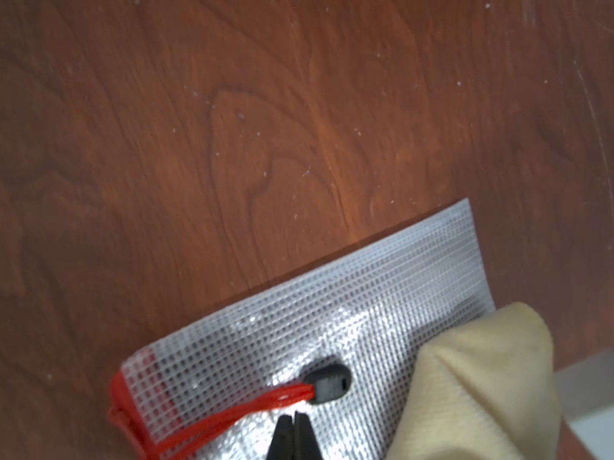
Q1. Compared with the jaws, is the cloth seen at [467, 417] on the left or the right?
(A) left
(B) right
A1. B

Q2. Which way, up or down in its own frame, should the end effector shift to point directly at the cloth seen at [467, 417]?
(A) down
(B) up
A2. A

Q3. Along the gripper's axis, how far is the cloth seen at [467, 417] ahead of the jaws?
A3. 15 mm

